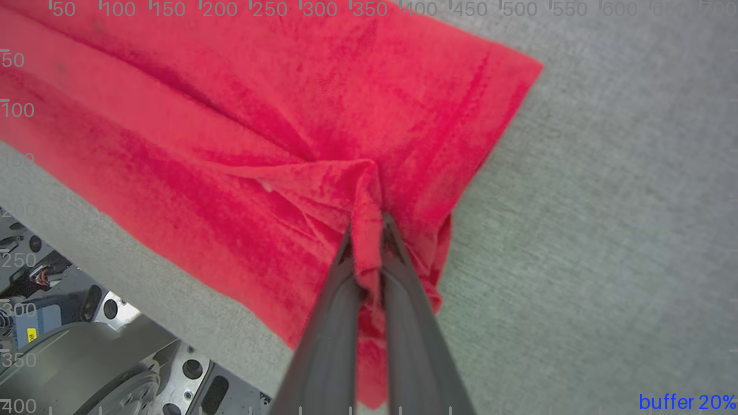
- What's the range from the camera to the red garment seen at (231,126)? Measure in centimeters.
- 10.9 cm.
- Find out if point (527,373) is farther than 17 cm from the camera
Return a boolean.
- False
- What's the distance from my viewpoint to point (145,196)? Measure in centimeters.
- 12.0 cm.
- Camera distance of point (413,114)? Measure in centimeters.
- 10.2 cm.
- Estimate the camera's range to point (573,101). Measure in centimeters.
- 9.6 cm.
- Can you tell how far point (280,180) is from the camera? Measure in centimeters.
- 10.4 cm.
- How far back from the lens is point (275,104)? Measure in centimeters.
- 11.0 cm.
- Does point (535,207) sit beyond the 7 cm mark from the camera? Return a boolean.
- True
